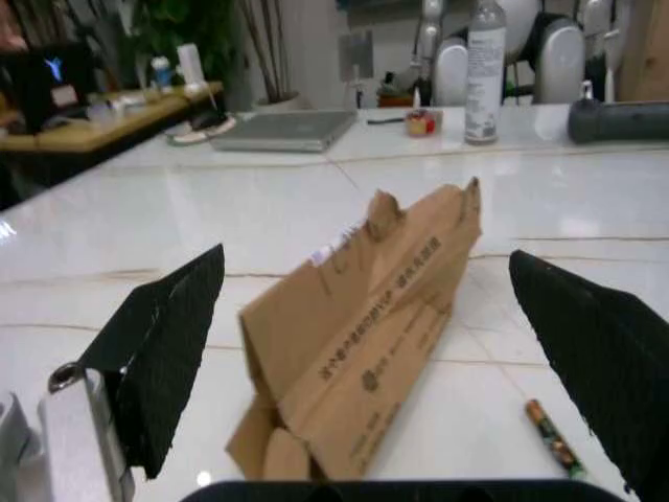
Would you say the spot at pixel <29, 65> sits under 300 centimeters away from the camera?
a. Yes
b. No
a.

Seen from the camera, which is farther off, the spot at pixel <496, 127> or the spot at pixel <514, 174>?
a. the spot at pixel <496, 127>
b. the spot at pixel <514, 174>
a.

Seen from the camera, which is farther off, the spot at pixel <98, 116> or the small battery-like stick at <550, 437>?
a. the spot at pixel <98, 116>
b. the small battery-like stick at <550, 437>
a.

